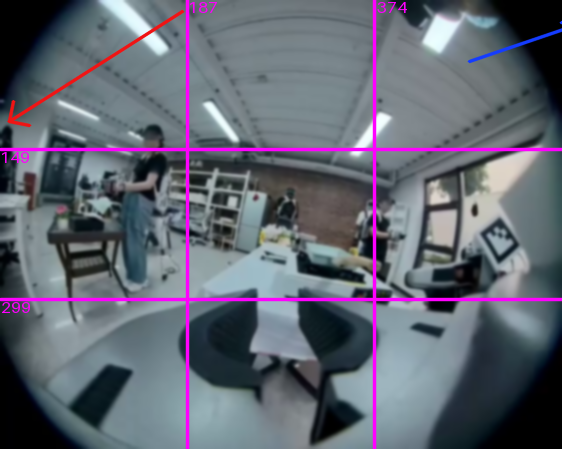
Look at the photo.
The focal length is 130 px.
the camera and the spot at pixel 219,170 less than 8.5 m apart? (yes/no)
Yes
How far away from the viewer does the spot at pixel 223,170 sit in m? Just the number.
3.9
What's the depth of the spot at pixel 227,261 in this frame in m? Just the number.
2.5
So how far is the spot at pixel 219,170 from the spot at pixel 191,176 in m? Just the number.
0.9
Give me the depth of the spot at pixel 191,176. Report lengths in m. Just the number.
3.6
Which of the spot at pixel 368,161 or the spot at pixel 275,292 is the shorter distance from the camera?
spot at pixel 275,292
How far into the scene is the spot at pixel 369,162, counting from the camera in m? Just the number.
2.9
